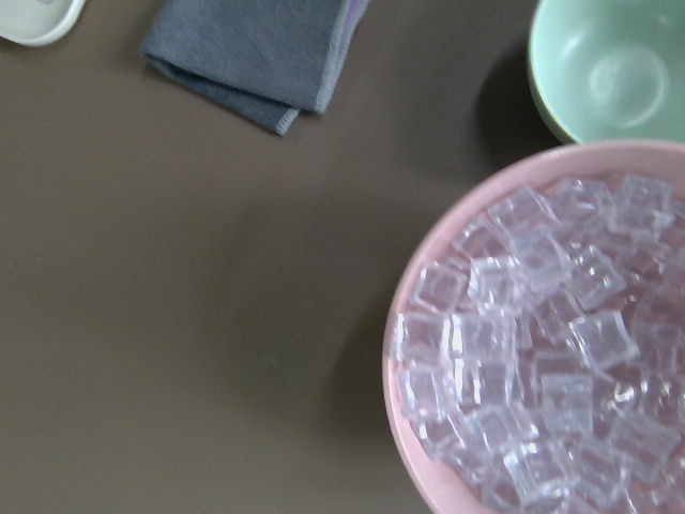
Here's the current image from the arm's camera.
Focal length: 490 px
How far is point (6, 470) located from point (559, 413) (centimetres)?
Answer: About 36.0 centimetres, straight-line.
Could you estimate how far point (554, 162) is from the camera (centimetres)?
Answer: Somewhere near 22.3 centimetres.
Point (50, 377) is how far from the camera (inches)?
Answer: About 13.4 inches.
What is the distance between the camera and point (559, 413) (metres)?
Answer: It's roughly 0.251 metres from the lens.
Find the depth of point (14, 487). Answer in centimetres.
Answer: About 33.8 centimetres.
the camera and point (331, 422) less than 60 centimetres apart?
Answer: yes
